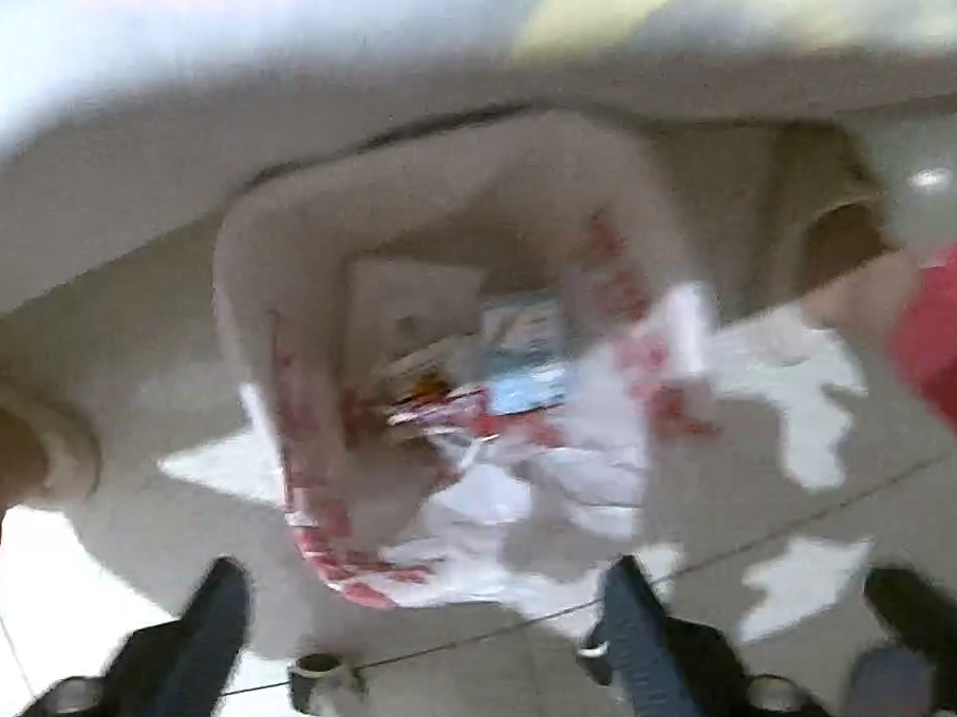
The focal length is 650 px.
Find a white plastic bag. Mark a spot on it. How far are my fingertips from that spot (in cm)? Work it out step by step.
Where the fingertips would meet: pixel (422, 570), depth ≈ 13.1 cm
White plastic bag: pixel (555, 203), depth ≈ 38.4 cm
Ahead = object depth − fingertip depth = 38.4 − 13.1 = 25.3 cm
Right of the fingertips ≈ 8.2 cm
Down from the fingertips ≈ -15.8 cm
Total distance = √(ahead² + right² + down²) = √(25.3² + 8.2² + (-15.8)²) = 30.9 cm
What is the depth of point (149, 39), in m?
0.09
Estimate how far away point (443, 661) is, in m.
0.54
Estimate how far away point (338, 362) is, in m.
0.47
